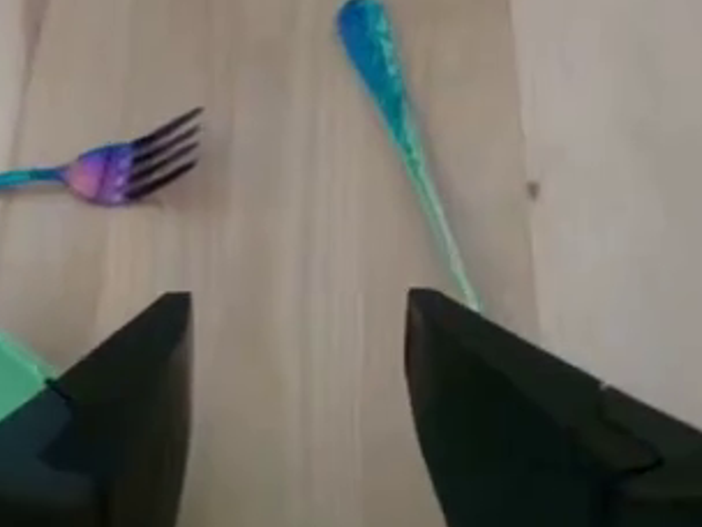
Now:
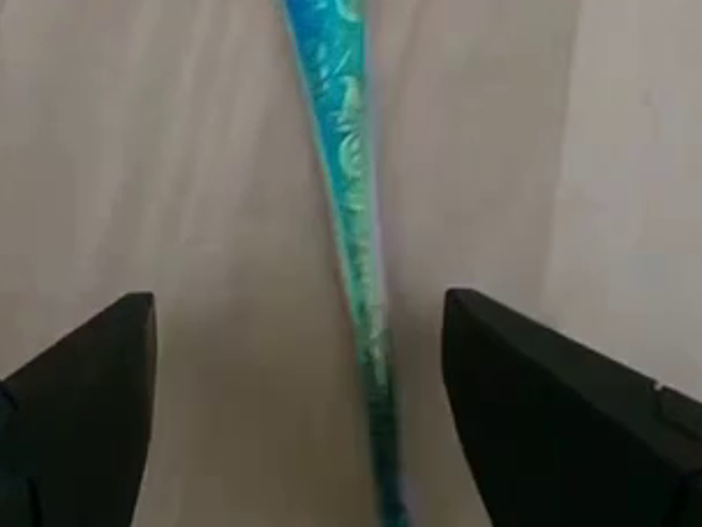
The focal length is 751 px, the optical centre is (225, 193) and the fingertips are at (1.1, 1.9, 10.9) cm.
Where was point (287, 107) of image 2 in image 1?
[375, 137]
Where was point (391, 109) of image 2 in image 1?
[427, 122]
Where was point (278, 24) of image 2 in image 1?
[362, 95]
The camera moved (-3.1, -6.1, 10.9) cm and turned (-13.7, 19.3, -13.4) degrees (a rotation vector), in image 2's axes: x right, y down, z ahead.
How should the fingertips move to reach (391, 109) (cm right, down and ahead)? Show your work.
In image 1: (427, 122)
Lens distortion: small
Without the rotation = (427, 122) rotated by (13.7, -19.3, 13.4) degrees = (206, -40)
Shift in x = 206 - 391 = -185 px
Pixels from centre = 206 - 225 = -19 px
Depth = (focal length * move right - pixels from centre * move ahead) / shift = (751 * (-3.1) - (-19) * 10.9) / (-185) = (-2328.1 - (-207.1)) / (-185) = -2121 / (-185) = 11.5 cm
Right of the camera = (x - centre x) * depth / focal length = (391 - 225) * 11.5 / 751 = 2.5 cm
Down from the camera = (y - centre y) * depth / focal length = (109 - 193) * 11.5 / 751 = -1.3 cm
From the fingertips = (right, down, depth) - fingertips = (2.5, -1.3, 11.5) - (1.1, 1.9, 10.9) = (1.4, -3.2, 0.6) cm
Between the fingers? no
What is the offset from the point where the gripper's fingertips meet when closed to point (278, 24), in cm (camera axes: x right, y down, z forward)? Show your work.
In image 1: (362, 95)
Lens distortion: small
Without the rotation = (362, 95) rotated by (13.7, -19.3, 13.4) degrees = (150, -89)
Shift in x = 150 - 278 = -128 px
Pixels from centre = 150 - 225 = -75 px
Depth = (focal length * move right - pixels from centre * move ahead) / shift = (751 * (-3.1) - (-75) * 10.9) / (-128) = (-2328.1 - (-817.5)) / (-128) = -1510.6 / (-128) = 11.8 cm
Right of the camera = (x - centre x) * depth / focal length = (278 - 225) * 11.8 / 751 = 0.8 cm
Down from the camera = (y - centre y) * depth / focal length = (24 - 193) * 11.8 / 751 = -2.7 cm
From the fingertips = (right, down, depth) - fingertips = (0.8, -2.7, 11.8) - (1.1, 1.9, 10.9) = (-0.3, -4.6, 0.9) cm
Between the fingers? no
